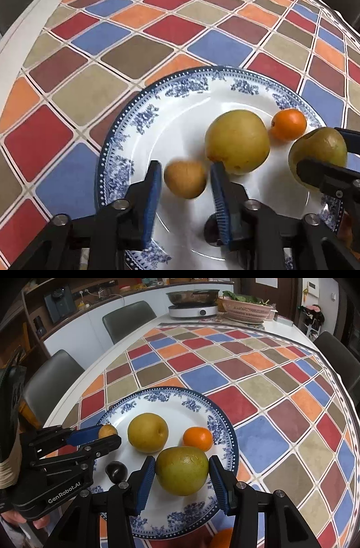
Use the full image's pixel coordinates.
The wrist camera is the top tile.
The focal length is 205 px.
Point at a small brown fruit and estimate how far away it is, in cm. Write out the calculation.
Location: (184, 179)
Opposite edges: (163, 179), (206, 179)
Apparent size = 206 − 163 = 43 px
Physical size ≈ 2.5 cm
Distance = focal length × physical size ÷ apparent size = 205 × 2.5 ÷ 43 = 11.9 cm
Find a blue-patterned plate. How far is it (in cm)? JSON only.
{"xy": [135, 119], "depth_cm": 17.2}
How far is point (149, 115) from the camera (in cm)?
17.8
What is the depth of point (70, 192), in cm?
14.2
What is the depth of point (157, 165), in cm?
11.6
